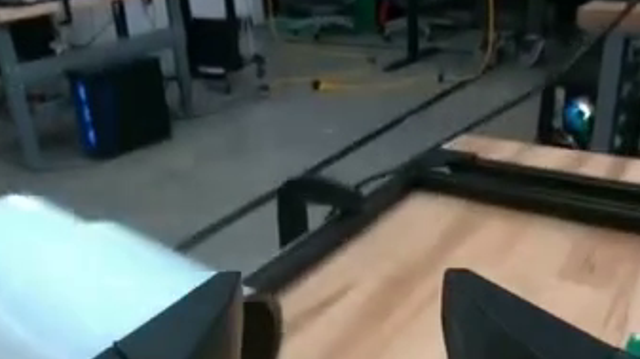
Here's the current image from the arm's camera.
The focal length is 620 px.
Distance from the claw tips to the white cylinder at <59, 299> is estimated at 7.8 inches.
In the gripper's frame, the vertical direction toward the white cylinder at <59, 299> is down.
